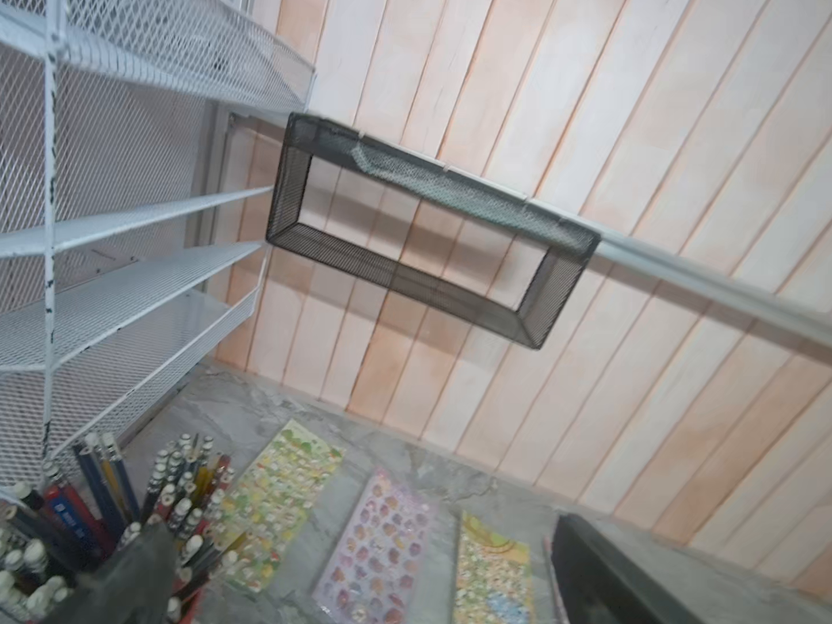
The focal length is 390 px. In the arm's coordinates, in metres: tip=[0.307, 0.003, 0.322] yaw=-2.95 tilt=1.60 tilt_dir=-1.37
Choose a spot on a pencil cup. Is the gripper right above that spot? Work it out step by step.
Pencil cup: pixel (102, 529)
Where the gripper would land: below the image
Error right in the image ≈ -0.110 m
Error up in the image ≈ 0.086 m
Image right, in the arm's axes = (cos(yaw), sin(yaw)) = (cos(-2.95), sin(-2.95)) = (-0.982, -0.190)
Image up, in the arm's axes = (-sin(yaw), cos(yaw)) = (0.190, -0.982)
Move = error right * image right + error up * image up = -0.110 * (-0.982, -0.190) + 0.086 * (0.190, -0.982) = (0.124, -0.064) m
Target = tip + move = (0.307, 0.003) + (0.124, -0.064) = (0.431, -0.061) m
Length of the move = sqrt(0.124^2 + (-0.064)^2) = 0.140 m
Lined up (within 0.02 m)? 0.140 >= 0.02, so no
